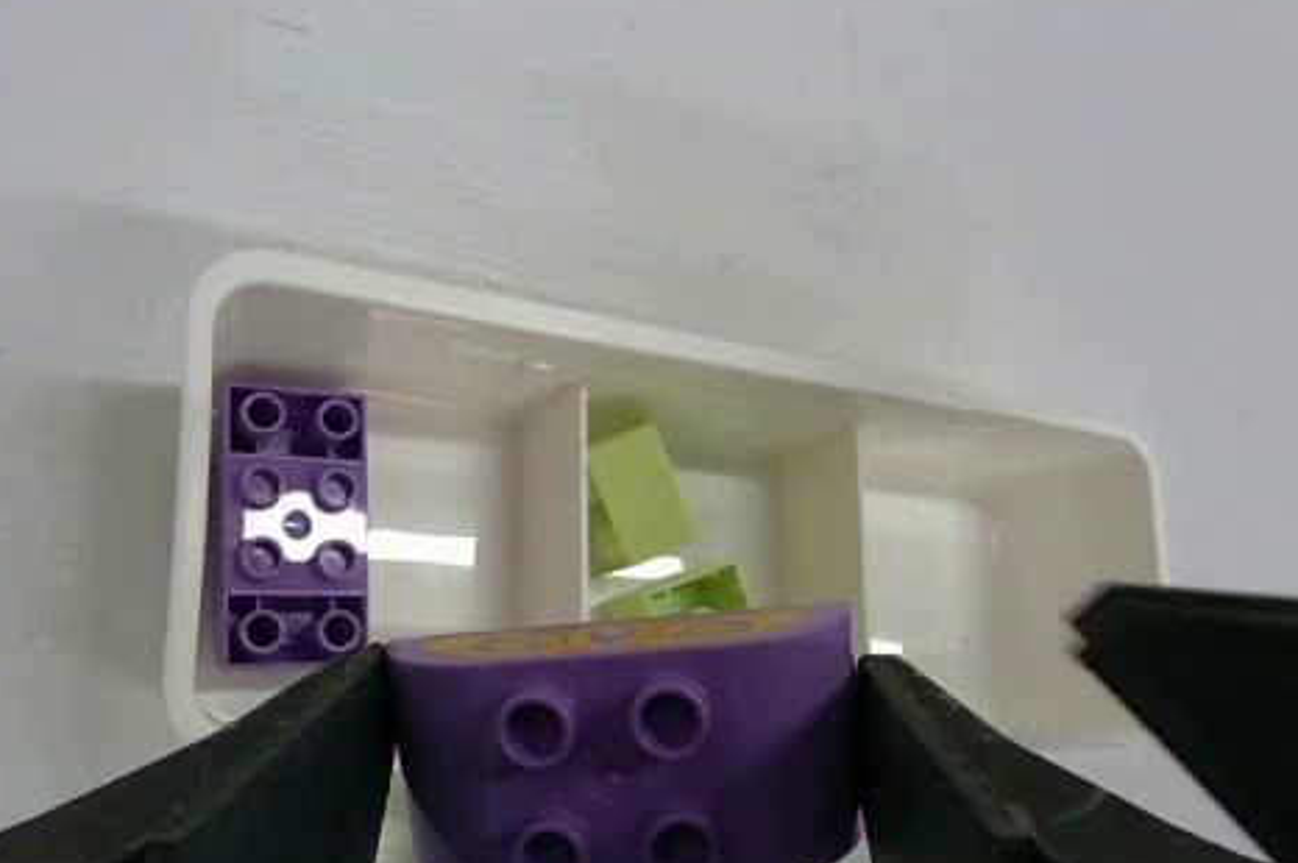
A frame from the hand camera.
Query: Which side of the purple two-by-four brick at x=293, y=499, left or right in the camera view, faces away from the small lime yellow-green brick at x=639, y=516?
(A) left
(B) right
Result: (A)
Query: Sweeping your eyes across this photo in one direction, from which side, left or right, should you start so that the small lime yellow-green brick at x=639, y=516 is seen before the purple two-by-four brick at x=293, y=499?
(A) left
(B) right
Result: (B)
